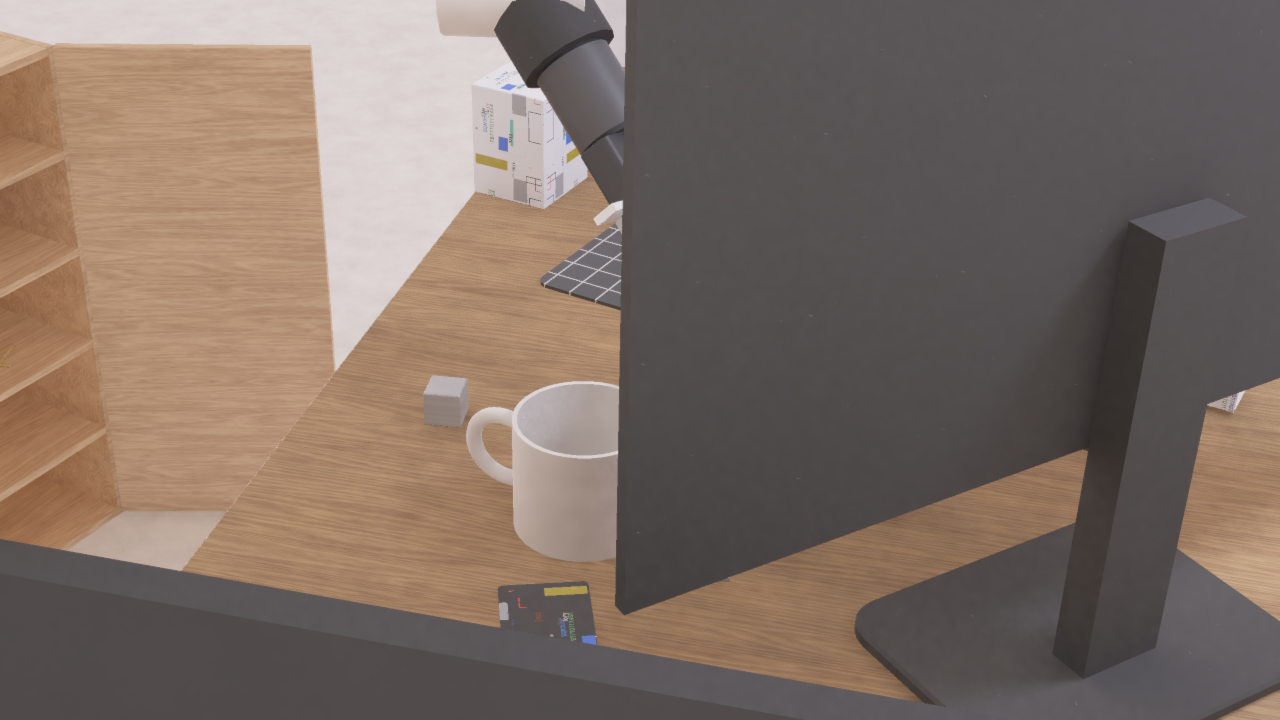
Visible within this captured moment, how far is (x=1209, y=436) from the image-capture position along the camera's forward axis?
4.038 feet

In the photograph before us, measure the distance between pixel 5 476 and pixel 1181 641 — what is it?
1.731 metres

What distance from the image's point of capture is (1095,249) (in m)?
0.875

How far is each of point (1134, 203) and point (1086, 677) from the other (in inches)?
10.97

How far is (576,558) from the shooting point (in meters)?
1.092

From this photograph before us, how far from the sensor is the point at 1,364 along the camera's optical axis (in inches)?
90.93

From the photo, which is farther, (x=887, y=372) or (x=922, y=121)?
(x=887, y=372)

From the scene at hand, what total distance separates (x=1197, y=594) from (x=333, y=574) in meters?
0.512

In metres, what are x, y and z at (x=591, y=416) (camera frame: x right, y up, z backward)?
(-0.031, -0.036, -1.140)

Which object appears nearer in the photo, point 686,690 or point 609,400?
point 686,690

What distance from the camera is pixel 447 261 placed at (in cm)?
142.9

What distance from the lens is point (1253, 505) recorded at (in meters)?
1.161

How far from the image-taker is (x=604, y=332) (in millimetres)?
1336

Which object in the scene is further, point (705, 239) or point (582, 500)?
point (582, 500)

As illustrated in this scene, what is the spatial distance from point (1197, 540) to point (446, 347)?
1.762 feet

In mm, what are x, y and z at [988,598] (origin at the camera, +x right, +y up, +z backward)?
(204, -140, -1055)

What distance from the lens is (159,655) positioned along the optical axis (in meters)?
0.698
